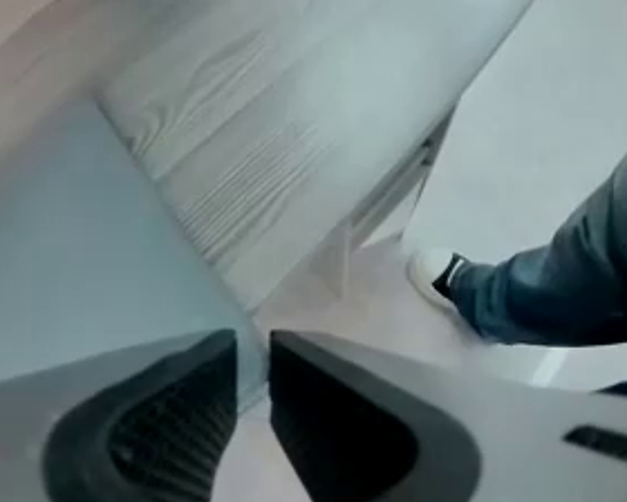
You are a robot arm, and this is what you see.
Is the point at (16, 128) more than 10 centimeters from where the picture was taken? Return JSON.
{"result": true}
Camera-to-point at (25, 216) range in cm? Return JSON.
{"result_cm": 16.3}
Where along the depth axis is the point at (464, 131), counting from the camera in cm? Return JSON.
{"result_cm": 95.8}
